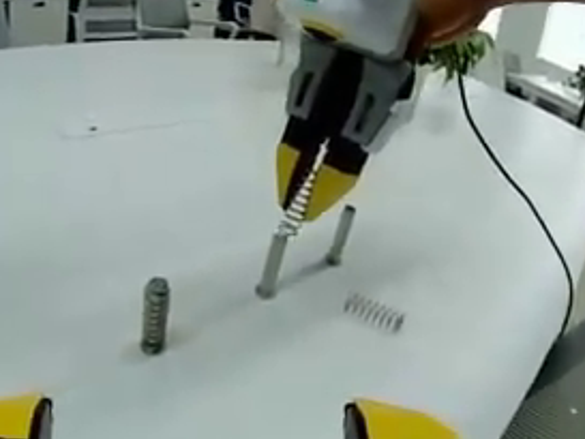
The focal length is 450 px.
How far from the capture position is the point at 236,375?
28.7 centimetres

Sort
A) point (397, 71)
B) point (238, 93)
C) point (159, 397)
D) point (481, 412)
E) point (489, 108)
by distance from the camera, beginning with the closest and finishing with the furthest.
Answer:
point (159, 397)
point (397, 71)
point (481, 412)
point (238, 93)
point (489, 108)

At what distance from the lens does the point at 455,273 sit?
459 mm

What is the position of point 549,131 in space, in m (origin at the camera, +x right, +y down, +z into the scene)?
(0.881, -0.275, 1.331)

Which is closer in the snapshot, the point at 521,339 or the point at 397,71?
the point at 397,71

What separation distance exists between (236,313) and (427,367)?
157 millimetres

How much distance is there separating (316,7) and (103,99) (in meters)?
0.563

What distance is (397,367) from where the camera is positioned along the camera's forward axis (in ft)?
1.071

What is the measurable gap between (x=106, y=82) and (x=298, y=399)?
2.342ft

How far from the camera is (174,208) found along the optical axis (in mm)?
447

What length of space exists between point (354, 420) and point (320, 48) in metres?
0.261

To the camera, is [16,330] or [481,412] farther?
[481,412]

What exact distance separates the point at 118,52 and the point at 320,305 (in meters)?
0.917

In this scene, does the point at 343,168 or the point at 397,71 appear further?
the point at 343,168

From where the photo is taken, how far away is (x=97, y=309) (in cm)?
30.4

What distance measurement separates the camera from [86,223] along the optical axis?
387 millimetres

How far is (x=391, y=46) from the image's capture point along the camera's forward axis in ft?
0.825

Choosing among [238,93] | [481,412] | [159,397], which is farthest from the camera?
[238,93]

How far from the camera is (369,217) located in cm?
52.4

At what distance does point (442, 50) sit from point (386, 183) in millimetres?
438

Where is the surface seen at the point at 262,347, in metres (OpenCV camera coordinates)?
(-0.020, 0.092, 0.315)

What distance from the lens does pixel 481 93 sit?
160.1 cm

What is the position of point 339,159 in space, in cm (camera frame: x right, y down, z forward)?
(3.2, -4.0, 30.4)
